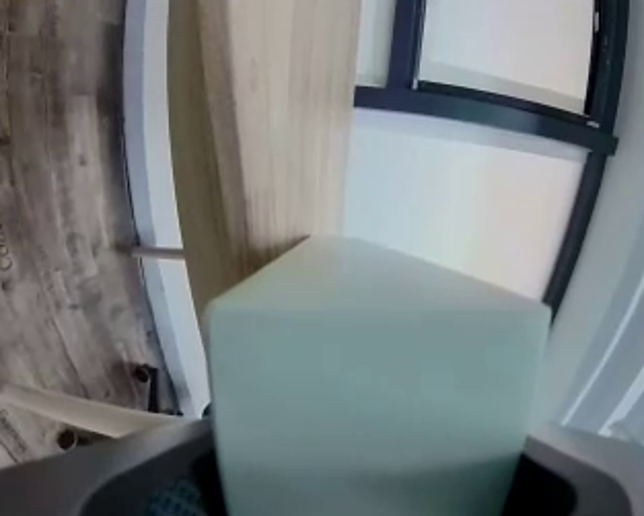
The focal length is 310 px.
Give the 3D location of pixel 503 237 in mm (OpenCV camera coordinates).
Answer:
(768, -90, 1190)

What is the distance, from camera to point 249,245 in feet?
0.57

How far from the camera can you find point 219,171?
14.9cm

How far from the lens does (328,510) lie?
0.07m

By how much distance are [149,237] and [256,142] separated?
3.591ft

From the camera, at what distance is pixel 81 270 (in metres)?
0.81

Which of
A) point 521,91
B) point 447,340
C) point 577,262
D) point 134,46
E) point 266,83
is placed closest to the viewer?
point 447,340

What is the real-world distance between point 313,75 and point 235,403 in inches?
11.17

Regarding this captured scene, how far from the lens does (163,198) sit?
1.05m

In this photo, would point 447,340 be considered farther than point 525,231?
No

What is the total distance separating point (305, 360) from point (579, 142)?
137.5 cm

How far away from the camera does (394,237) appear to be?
1.26 meters

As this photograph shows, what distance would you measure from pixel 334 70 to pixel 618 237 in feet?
4.01

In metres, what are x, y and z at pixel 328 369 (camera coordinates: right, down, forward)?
(0.001, 0.025, 0.068)

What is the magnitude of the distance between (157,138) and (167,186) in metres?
0.16

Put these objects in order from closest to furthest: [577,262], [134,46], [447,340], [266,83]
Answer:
[447,340] < [266,83] < [134,46] < [577,262]

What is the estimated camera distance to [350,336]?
0.219 feet

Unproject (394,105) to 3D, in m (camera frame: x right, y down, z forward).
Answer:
(0.240, -0.529, 0.989)

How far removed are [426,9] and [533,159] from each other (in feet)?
2.34

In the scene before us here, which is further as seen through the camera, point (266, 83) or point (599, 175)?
point (599, 175)

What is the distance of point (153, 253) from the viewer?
102.9cm

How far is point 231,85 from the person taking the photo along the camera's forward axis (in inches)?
4.89
